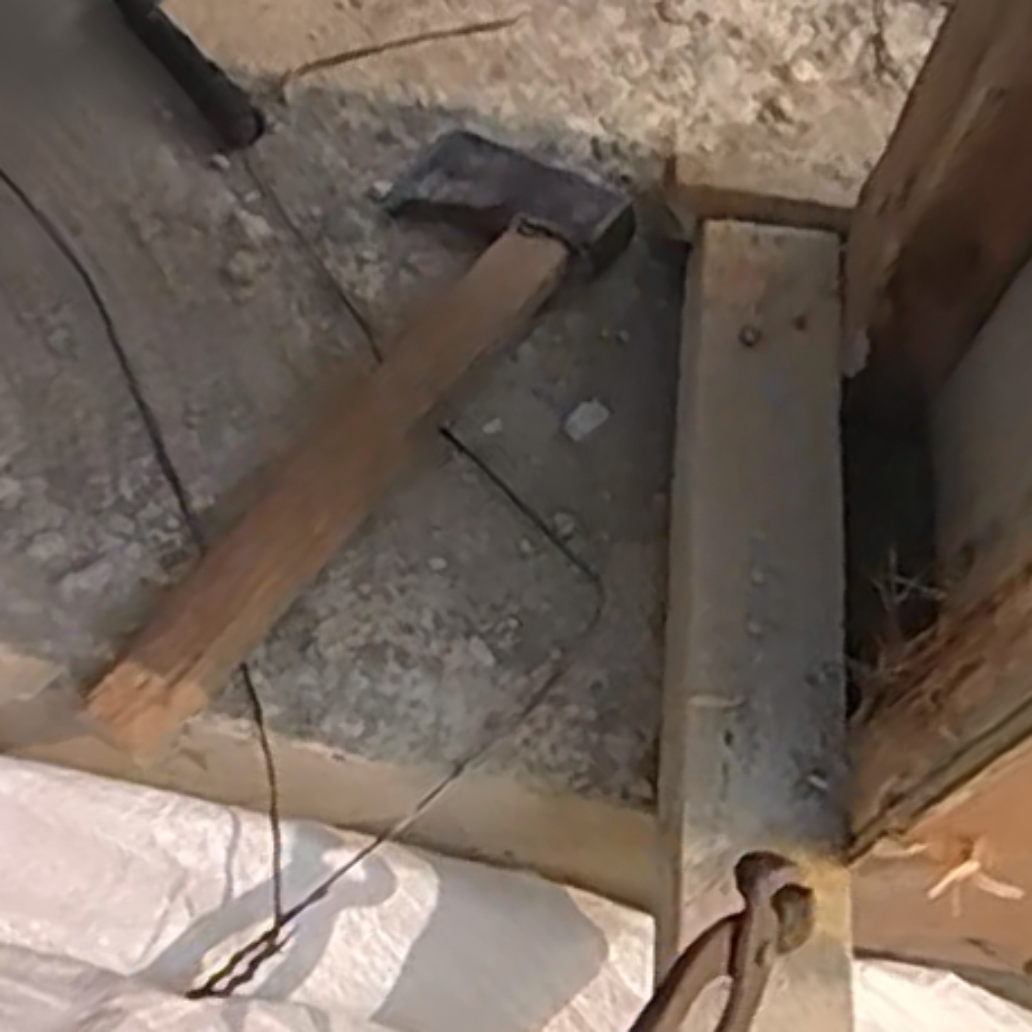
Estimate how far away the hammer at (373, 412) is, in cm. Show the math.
Opposite edges: (580, 173), (83, 717)
Actual size parallel to the image plane ≈ 29.4 cm
Apparent size = √((580 − 83)² + (717 − 173)²) = 737 px
Focal length ≈ 1320 px
Distance = focal length × actual size ÷ apparent size = 1320 × 29.4 ÷ 737 = 52.7 cm
